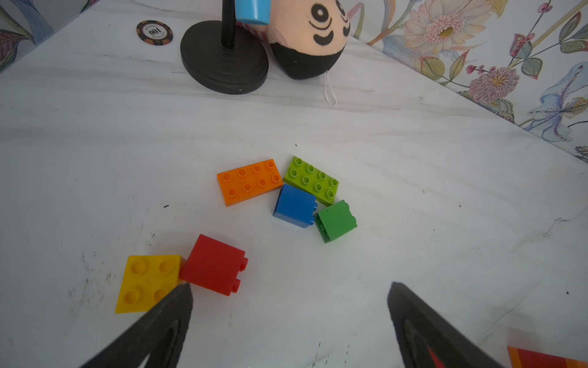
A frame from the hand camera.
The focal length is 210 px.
(1) What depth would a depth sensor at the camera report for the red brick near <212, 264>?
Solution: 15.6 centimetres
(2) From the red brick near <212, 264>, how far is point <179, 210>?
Solution: 6.6 centimetres
(3) What's farther from the viewpoint: the yellow brick near <148, 283> or point <179, 210>?
Solution: point <179, 210>
(4) Along the viewing direction, how far away is point <269, 305>?
Solution: 18.4 centimetres
(5) Point <148, 108> — depth?
Solution: 22.1 centimetres
(6) Which one is closer up, point <383, 296> or point <372, 145>?
Solution: point <383, 296>
(7) Tell me the distance from the camera to point <85, 229>.
Solution: 16.5 centimetres
